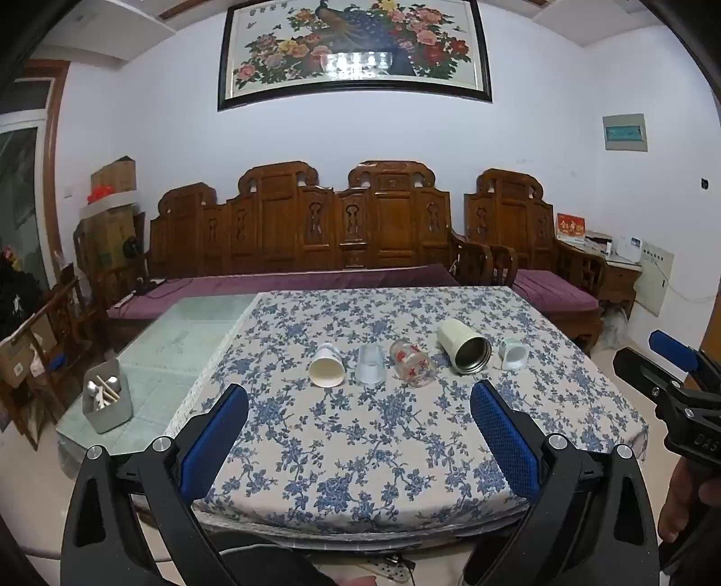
Query: Locate a small pale cup with one point.
Result: (x=512, y=353)
Query: How far away does the carved wooden sofa seen at (x=306, y=235) sit from the point where this was shot?
Result: It's 161 centimetres away.
Query: Find the depth of the white paper cup.
Result: 53 centimetres.
Query: distance from camera to pixel (x=489, y=207)?
Result: About 155 centimetres from the camera.
Query: If I'm looking through this camera, how far away is pixel (x=162, y=246)?
Result: 161 centimetres from the camera.
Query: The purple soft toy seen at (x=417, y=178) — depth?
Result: I don't see a purple soft toy.
